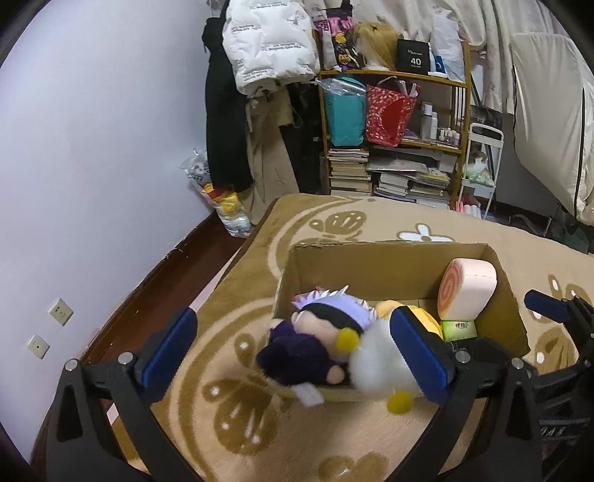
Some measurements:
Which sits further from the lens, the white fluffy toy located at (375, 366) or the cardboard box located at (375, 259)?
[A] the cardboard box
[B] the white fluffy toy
[A]
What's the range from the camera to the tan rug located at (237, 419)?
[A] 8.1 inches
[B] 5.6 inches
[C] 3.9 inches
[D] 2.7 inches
[A]
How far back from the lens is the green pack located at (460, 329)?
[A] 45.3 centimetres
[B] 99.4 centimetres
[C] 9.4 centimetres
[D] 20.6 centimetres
[D]
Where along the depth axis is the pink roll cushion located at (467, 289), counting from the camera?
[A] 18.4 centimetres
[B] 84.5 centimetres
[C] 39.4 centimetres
[A]
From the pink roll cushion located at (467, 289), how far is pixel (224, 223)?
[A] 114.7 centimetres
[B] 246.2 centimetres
[A]
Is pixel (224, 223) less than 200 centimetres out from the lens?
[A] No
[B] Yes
[B]
